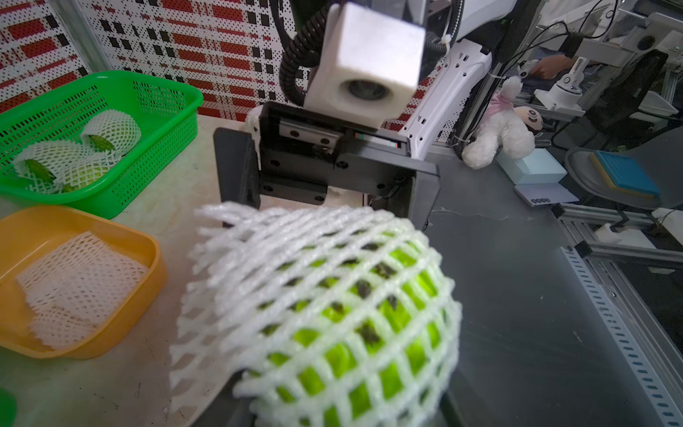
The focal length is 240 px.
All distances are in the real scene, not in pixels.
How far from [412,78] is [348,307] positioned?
2.78 inches

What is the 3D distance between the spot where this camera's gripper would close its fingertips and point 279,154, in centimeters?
11.6

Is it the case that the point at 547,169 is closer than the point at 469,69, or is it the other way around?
the point at 469,69

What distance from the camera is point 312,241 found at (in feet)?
0.233

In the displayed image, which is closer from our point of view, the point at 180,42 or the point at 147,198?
the point at 147,198

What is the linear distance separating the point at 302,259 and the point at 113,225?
18.25 inches

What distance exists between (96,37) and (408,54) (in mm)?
916

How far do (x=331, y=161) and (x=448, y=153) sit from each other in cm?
67.3

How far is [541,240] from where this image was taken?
0.565 meters

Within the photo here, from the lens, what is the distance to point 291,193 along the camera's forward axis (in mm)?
185

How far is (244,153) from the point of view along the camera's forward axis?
0.429 feet

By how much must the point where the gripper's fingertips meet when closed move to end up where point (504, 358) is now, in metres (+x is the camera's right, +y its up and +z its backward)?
(0.257, -0.173, -0.292)

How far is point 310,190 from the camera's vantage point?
0.593 ft

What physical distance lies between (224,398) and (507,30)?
18.88 inches

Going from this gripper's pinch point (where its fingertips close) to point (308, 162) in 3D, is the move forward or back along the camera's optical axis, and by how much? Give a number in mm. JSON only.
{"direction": "forward", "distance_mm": 70}

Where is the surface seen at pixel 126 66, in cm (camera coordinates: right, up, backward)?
(-59.6, 37.1, -65.3)

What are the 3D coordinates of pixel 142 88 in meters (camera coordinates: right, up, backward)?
(-0.502, 0.284, -0.594)

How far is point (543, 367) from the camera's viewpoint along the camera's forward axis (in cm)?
38.7

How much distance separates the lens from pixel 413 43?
0.248ft

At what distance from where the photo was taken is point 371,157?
0.151 m

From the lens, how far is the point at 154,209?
47.0cm

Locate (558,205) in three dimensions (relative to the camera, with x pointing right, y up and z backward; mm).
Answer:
(554, 13, -622)

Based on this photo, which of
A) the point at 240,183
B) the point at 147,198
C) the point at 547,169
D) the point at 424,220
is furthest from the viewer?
the point at 547,169

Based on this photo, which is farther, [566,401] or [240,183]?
[566,401]

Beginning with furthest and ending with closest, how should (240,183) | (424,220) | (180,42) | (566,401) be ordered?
(180,42)
(566,401)
(424,220)
(240,183)

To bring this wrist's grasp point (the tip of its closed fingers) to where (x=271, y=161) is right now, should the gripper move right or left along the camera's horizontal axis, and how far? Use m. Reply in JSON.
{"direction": "left", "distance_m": 0.052}

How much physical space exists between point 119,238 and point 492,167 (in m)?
0.888
